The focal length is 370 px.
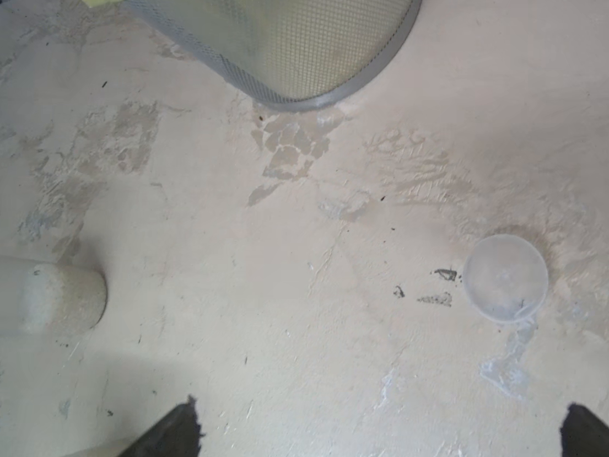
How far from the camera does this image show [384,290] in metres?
0.278

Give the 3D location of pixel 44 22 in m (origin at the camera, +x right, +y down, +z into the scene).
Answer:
(-0.371, -0.284, 0.633)

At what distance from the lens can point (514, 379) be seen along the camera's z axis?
0.220 meters

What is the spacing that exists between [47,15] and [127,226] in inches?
15.68

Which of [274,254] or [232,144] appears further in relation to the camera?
[232,144]

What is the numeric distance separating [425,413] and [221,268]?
21.2 centimetres

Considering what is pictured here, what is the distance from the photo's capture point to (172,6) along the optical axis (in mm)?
242

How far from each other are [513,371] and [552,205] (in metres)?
0.108

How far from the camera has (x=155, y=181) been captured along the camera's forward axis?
0.435 metres

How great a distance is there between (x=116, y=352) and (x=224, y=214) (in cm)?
16.5

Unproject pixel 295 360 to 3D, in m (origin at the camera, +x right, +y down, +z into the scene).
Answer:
(-0.004, 0.097, 0.305)

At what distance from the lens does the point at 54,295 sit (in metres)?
0.392

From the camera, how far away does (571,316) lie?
0.687 feet

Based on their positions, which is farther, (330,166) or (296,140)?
(296,140)

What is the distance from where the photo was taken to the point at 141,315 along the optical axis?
0.401m

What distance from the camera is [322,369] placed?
0.291 m

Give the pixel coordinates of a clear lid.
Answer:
(506, 278)
